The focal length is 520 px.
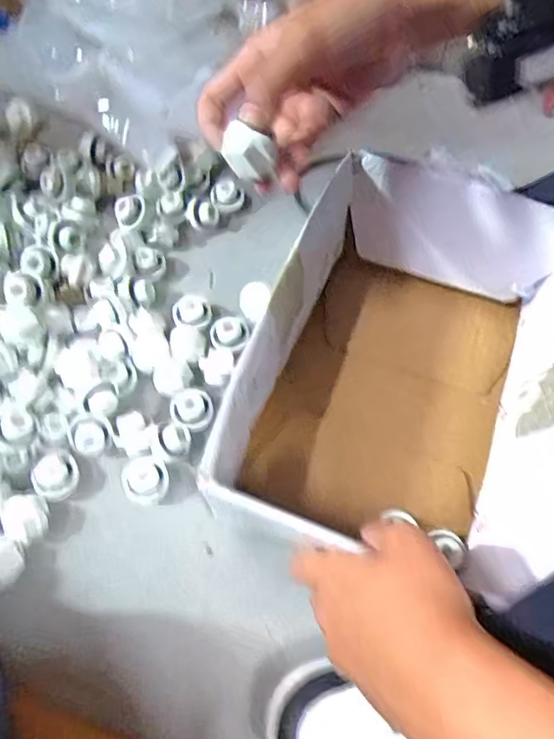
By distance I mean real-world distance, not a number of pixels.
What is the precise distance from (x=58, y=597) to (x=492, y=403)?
36.1 centimetres

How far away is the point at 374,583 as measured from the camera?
0.236 m

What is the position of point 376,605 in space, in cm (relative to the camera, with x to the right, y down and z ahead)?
(4.4, 10.3, 22.7)

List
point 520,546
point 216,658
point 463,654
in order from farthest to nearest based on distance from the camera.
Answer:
point 216,658, point 520,546, point 463,654

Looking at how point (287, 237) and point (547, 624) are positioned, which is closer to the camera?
point (547, 624)

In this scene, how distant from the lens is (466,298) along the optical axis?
1.556 ft

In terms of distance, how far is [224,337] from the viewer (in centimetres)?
43.1

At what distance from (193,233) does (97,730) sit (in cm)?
40.4

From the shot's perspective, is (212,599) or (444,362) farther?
(444,362)

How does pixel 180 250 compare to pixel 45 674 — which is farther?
pixel 180 250

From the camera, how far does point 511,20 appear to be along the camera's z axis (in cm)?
26.7

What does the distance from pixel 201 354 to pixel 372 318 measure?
153 mm

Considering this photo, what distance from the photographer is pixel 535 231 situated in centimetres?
40.3

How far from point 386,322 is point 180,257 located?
0.204 m

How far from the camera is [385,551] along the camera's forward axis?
250 mm

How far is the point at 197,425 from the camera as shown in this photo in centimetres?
40.7

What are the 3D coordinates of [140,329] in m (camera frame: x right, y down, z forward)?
(-0.114, -0.034, 0.431)

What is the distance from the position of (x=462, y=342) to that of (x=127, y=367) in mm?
288

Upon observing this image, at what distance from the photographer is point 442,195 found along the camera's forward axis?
400mm

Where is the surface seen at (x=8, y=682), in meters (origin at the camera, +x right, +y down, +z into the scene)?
(-0.169, 0.197, 0.326)

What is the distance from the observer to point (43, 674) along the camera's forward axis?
0.334m

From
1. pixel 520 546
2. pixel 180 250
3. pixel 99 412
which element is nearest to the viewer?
pixel 520 546
